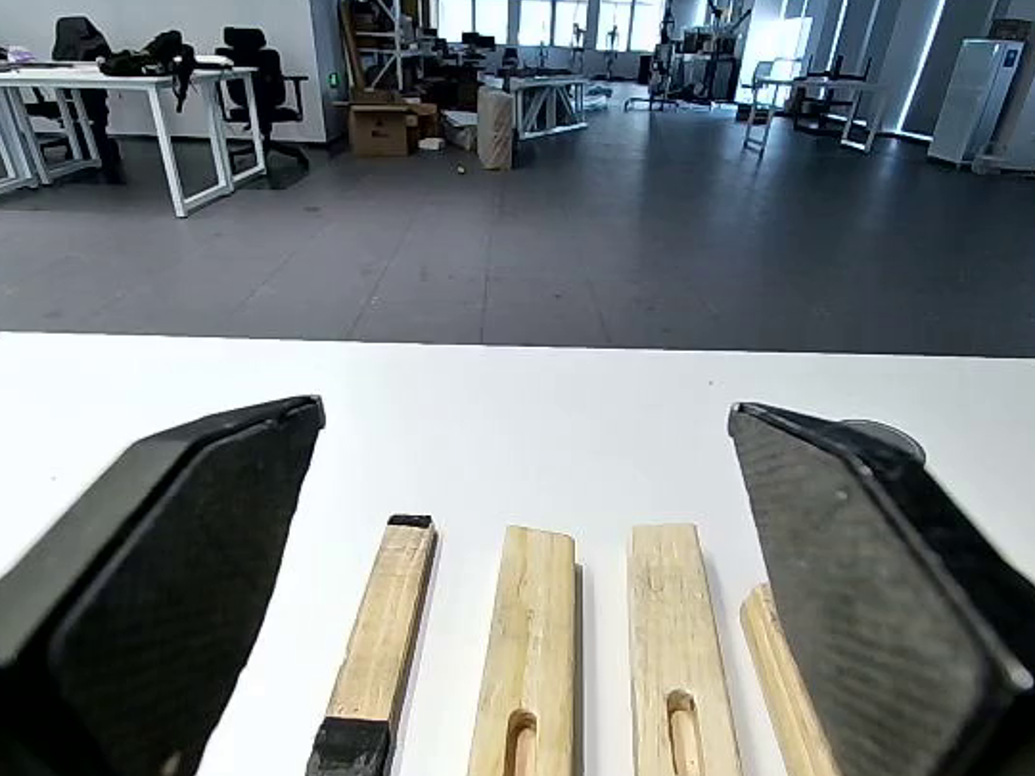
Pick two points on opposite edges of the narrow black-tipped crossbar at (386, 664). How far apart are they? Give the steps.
Real span ≈ 2.7 cm
Endpoints: (346, 654), (411, 670)
Apparent span = √((411 − 346)² + (670 − 654)²) = 67 px
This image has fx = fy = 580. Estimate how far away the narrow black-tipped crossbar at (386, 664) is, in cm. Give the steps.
Distance from the camera = focal length × real span ÷ apparent span = 580 × 2.7 ÷ 67 = 23.4 cm
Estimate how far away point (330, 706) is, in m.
0.216
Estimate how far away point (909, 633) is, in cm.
5.5
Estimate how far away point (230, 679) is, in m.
0.069
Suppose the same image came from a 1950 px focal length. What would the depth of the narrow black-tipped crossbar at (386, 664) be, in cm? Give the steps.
Distance from the camera = focal length × real span ÷ apparent span = 1950 × 2.7 ÷ 67 = 78.6 cm
